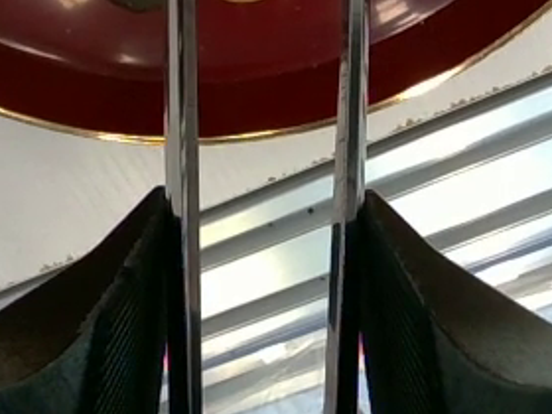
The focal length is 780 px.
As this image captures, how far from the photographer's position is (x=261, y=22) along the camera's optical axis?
23.8cm

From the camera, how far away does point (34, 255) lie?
29.2cm

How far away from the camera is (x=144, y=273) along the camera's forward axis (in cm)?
11.0

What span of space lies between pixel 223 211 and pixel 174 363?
15.1 centimetres

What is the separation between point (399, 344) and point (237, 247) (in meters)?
0.20

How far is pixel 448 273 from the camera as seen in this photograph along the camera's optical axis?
10.7 cm

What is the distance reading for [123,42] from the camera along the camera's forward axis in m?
0.24

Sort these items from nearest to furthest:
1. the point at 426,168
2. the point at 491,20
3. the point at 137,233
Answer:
the point at 137,233, the point at 491,20, the point at 426,168

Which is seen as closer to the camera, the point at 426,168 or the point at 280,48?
the point at 280,48

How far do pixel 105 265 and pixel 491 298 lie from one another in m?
0.05

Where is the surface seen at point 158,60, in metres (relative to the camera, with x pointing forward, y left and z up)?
(0.245, 0.038, 0.047)

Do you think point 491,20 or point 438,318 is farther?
point 491,20

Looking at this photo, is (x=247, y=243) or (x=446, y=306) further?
(x=247, y=243)

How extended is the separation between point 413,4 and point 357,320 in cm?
13.3

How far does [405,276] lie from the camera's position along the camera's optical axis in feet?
0.34

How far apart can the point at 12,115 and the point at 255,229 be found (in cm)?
9.7

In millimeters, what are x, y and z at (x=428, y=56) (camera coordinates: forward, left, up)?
(229, -46, 45)

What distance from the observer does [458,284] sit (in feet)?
0.33

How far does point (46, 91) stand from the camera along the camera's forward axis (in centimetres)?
23.7

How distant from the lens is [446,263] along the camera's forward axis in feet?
0.36

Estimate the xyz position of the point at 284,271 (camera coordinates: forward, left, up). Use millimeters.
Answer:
(295, -3, -23)

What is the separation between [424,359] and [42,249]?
0.24 metres

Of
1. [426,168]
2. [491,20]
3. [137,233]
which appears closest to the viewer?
[137,233]
